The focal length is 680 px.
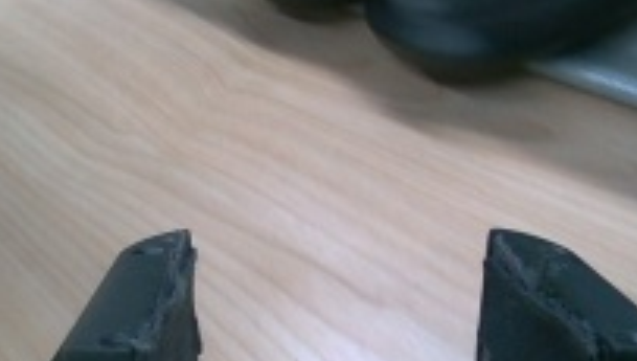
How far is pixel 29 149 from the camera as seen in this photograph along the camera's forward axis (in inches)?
12.95

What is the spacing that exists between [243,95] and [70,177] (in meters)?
0.087

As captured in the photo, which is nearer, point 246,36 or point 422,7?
point 422,7

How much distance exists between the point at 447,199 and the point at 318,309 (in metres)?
0.063

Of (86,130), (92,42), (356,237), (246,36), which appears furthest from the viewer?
(92,42)

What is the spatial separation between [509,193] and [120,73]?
0.692ft

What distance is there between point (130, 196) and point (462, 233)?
0.140 metres

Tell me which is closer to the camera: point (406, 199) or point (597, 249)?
point (597, 249)

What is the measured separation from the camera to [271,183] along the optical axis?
10.90 inches

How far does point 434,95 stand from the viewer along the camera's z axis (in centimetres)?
29.3

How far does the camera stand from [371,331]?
21.9cm

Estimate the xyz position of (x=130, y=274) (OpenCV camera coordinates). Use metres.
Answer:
(-0.024, 0.012, 0.086)

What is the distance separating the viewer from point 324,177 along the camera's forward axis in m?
0.273

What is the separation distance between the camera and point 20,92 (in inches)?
14.36

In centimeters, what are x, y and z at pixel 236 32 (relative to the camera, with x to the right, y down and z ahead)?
(-4.2, -7.5, 35.8)

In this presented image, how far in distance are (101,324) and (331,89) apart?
24.6 cm

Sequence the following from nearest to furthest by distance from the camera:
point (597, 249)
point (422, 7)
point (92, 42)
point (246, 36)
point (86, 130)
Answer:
1. point (597, 249)
2. point (422, 7)
3. point (86, 130)
4. point (246, 36)
5. point (92, 42)

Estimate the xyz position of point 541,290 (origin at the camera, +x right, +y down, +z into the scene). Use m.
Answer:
(0.028, 0.014, 0.086)

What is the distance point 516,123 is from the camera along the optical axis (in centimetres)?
27.1

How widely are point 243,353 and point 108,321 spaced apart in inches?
6.15

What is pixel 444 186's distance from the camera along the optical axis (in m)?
0.257

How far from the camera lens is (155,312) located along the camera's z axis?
0.076m

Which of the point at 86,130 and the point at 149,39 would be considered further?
the point at 149,39
